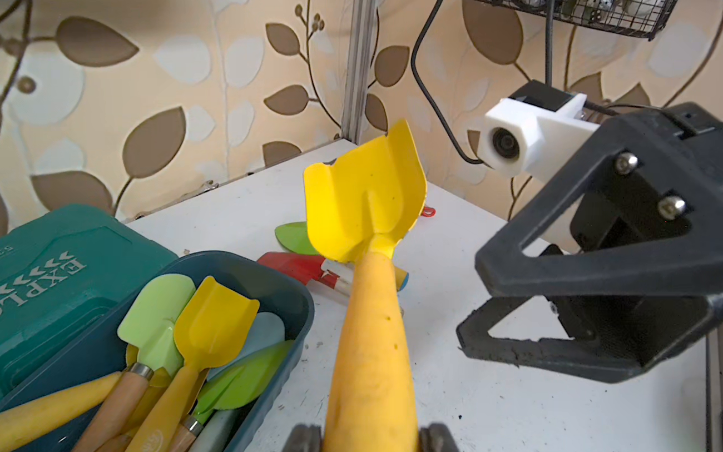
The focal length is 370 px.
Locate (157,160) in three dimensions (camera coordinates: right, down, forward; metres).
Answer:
(-0.305, -0.091, 0.567)

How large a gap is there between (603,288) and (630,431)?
37.4 centimetres

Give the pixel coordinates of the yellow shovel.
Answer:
(367, 201)

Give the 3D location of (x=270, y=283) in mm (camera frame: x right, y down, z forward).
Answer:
(-99, 59, 410)

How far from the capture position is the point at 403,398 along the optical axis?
0.087m

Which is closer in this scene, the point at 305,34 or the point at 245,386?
the point at 245,386

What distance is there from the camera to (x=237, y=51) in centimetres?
59.9

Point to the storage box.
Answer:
(297, 332)

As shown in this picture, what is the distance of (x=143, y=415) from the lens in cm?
30.8

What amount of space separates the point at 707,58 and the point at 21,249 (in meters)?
0.843

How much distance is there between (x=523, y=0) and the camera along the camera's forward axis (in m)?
0.480

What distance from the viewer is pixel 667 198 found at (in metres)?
0.123

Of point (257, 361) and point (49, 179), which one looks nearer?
point (257, 361)

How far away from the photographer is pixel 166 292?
37.0cm

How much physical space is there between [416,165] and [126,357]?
1.049 ft

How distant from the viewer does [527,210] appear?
146mm

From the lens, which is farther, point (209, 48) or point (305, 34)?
point (305, 34)

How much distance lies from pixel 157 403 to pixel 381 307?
0.871 ft

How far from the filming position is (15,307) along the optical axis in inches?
13.40
